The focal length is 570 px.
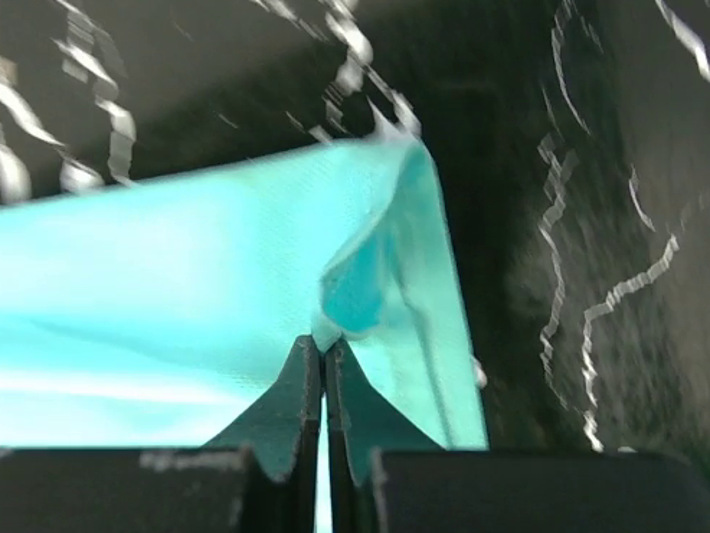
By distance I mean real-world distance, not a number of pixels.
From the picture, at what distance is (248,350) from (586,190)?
4.71 inches

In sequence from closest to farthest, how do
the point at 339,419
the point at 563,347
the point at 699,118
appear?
the point at 339,419 < the point at 699,118 < the point at 563,347

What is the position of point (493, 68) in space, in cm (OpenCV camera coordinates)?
(3.9, -5.6, 16.1)

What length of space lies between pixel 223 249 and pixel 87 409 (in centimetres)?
9.3

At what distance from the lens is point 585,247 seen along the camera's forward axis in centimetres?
16.9

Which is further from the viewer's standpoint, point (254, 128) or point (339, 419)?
point (254, 128)

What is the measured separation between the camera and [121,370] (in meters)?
0.208

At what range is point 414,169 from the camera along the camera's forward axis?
170mm

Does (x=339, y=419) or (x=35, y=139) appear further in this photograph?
(x=35, y=139)

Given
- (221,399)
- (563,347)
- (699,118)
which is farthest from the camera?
(221,399)

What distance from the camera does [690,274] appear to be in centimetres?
16.6

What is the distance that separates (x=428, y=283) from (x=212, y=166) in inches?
3.07

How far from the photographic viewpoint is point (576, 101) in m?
0.160

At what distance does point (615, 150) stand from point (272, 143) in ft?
0.327

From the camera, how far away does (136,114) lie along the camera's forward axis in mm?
179

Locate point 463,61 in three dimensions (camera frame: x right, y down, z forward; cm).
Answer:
(3.0, -5.8, 16.2)

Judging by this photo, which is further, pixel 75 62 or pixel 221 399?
pixel 221 399

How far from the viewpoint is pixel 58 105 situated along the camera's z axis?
0.598 ft

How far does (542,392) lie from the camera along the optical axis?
0.181 meters

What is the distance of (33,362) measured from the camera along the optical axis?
21.3 cm

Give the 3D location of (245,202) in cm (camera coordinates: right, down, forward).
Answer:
(-3.5, -2.1, 18.0)

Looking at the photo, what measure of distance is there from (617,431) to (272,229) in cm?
12.7

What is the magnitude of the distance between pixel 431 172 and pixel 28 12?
13.9cm
